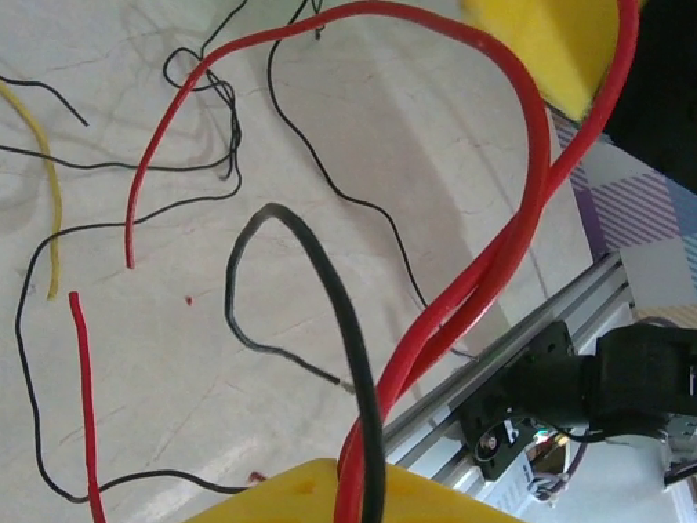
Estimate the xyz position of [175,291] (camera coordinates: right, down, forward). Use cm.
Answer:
(-9.2, 1.6, 28.8)

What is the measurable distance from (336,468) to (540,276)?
20.58 inches

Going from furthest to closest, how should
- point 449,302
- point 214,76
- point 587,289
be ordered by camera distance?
point 587,289, point 214,76, point 449,302

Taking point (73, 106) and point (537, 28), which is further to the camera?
point (73, 106)

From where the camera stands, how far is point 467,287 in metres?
0.075

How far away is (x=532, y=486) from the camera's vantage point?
1.598 ft

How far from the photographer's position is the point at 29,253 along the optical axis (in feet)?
0.797

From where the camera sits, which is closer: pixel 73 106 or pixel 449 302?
pixel 449 302

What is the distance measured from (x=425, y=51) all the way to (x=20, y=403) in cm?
41.6

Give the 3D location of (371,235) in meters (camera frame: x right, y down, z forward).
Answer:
(0.017, -0.019, 0.399)

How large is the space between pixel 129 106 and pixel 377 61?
21.9 cm

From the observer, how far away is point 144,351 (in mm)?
270

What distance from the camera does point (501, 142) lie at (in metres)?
0.555

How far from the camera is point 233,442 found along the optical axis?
0.294m

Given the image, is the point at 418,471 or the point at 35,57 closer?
the point at 35,57

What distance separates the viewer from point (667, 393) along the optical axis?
1.228ft

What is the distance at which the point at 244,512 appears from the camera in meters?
0.071

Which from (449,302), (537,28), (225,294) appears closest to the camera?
(449,302)

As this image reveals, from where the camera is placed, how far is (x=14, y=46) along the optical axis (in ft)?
0.837

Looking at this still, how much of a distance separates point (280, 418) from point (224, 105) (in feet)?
0.627

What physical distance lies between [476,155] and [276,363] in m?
0.301

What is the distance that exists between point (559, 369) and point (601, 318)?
236 millimetres

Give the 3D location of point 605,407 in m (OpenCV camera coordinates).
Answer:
(0.190, 0.108, 0.397)
